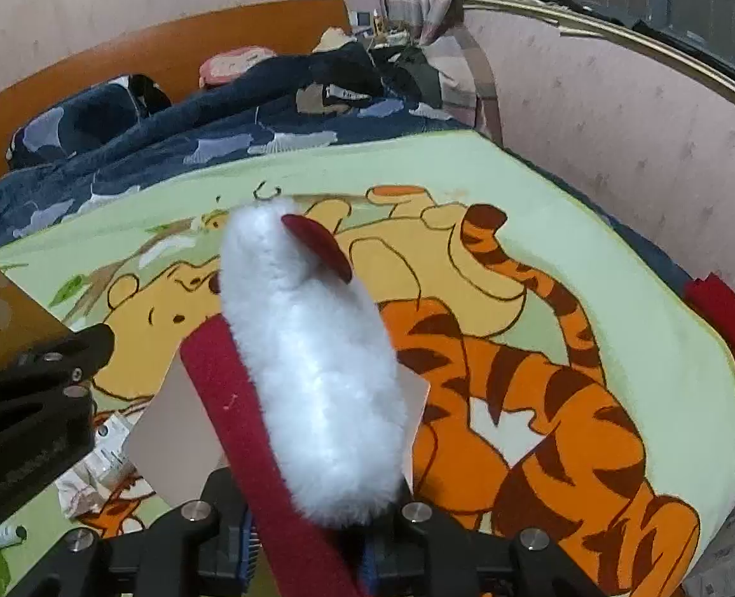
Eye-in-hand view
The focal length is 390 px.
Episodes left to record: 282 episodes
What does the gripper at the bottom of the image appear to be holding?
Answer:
A fluffy white and dark red item
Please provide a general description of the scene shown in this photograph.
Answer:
The photograph shows a bed spread with a pale green blanket bearing large cartoon characters, including a yellow bear and an orange striped tiger. Dark blue patterned bedding is bunched near a wooden headboard, and patterned wallpaper covers the wall behind. In the foreground, black gripper parts surround a fluffy white and dark red item.
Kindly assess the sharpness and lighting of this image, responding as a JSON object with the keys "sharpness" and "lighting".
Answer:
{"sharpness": "somewhat soft", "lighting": "moderate indoor light"}
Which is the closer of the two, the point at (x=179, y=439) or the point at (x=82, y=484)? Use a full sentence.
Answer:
Between the point at (x=82, y=484) and the point at (x=179, y=439), the nearer to the camera turns out to be the point at (x=179, y=439).
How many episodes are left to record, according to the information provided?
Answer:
282 episodes
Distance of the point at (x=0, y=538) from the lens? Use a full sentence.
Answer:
Along the camera's viewing axis, the point at (x=0, y=538) is 24.5 cm out.
